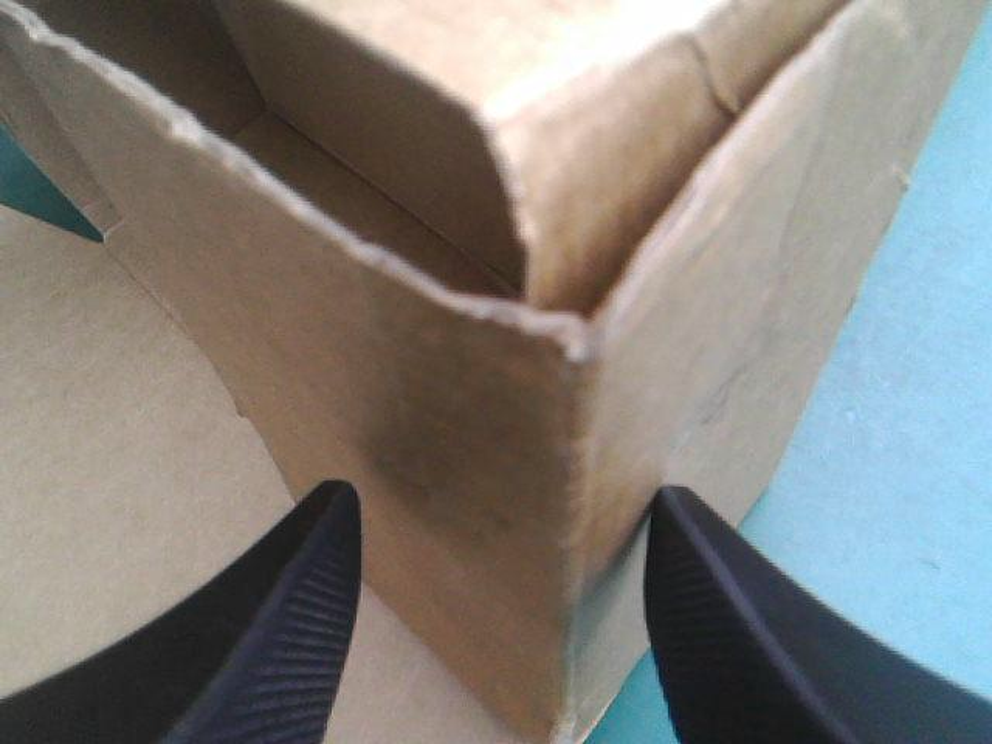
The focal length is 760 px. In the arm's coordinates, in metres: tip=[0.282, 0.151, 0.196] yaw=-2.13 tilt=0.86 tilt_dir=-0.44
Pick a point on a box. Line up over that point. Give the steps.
Box: pixel (507, 433)
Spot straight below the gripper: (502, 537)
Error right in the image ≈ 0.006 m
Error up in the image ≈ 0.001 m
Image right, in the arm's axes = (cos(yaw), sin(yaw)) = (cos(-2.13), sin(-2.13)) = (-0.531, -0.848)
Image up, in the arm's axes = (-sin(yaw), cos(yaw)) = (0.848, -0.531)
Move = error right · image right + error up · image up = 0.006 · (-0.531, -0.848) + 0.001 · (0.848, -0.531) = (-0.002, -0.006) m
Target = tip + move = (0.282, 0.151) + (-0.002, -0.006) = (0.280, 0.145) m
Distance to move = √((-0.002)² + (-0.006)²) = 0.006 m
Lined up to begin with (within 0.02 m)? 0.006 < 0.02, so yes
